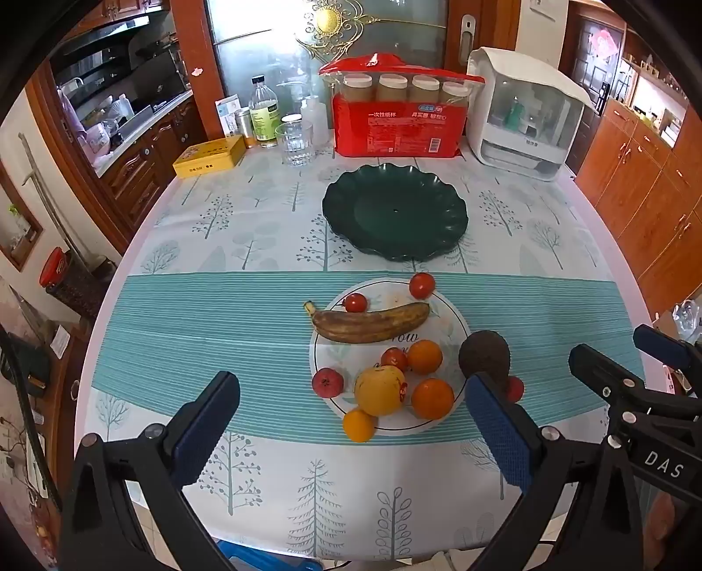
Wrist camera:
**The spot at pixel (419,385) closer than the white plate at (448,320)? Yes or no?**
yes

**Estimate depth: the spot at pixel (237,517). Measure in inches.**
8.3 inches

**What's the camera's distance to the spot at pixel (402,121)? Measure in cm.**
45.6 centimeters

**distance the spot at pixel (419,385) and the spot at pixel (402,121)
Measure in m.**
0.489 meters

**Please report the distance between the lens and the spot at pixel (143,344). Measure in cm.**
32.6 centimeters

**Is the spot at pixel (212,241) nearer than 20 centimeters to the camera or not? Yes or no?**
no

